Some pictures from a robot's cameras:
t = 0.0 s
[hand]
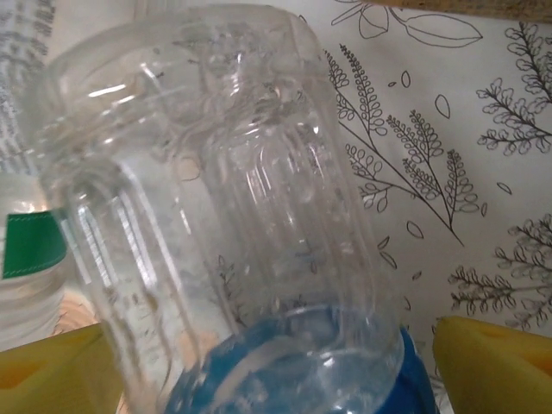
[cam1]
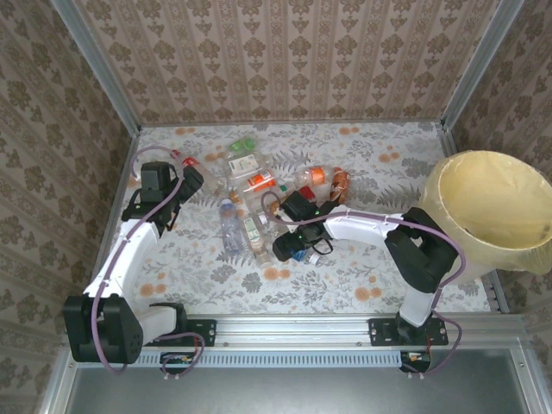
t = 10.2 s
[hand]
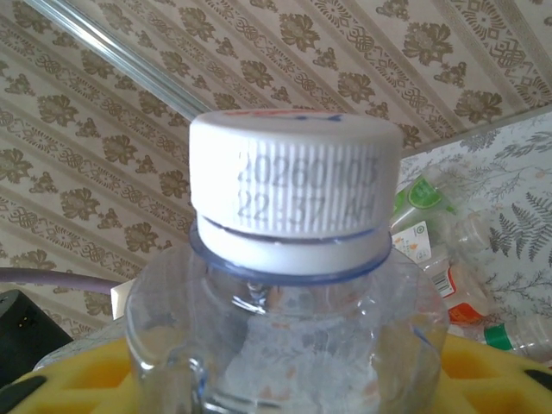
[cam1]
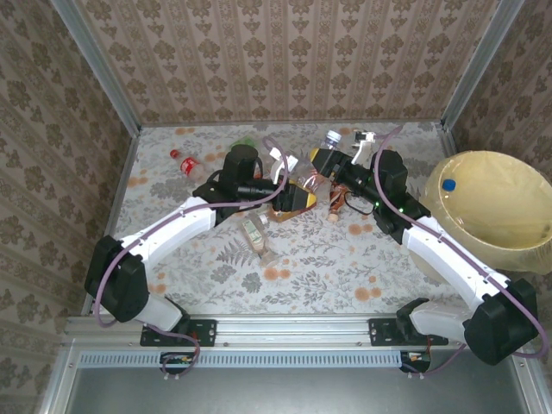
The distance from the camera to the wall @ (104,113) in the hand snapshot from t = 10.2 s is 71.6 cm.
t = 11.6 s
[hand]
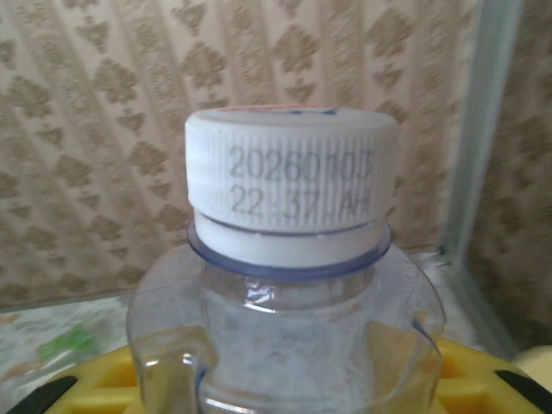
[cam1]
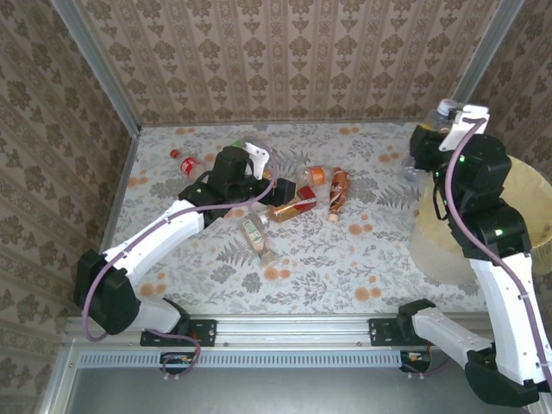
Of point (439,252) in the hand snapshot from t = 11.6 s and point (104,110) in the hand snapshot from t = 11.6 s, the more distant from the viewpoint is point (439,252) in the hand snapshot from t = 11.6 s.
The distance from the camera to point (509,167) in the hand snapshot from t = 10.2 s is 44.2 cm.
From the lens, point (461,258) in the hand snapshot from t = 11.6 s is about 70.8 cm away.
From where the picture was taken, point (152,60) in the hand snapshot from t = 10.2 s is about 74.2 cm away.
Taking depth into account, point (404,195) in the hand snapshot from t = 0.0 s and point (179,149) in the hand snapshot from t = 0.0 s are 7.4 cm apart.
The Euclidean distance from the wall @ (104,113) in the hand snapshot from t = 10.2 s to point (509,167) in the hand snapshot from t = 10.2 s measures 74.8 cm.
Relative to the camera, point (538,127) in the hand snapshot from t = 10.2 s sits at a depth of 44.0 cm.
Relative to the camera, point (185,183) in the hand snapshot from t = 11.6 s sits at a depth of 63.0 cm.
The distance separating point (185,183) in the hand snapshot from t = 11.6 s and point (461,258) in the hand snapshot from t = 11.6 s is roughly 58.9 cm.
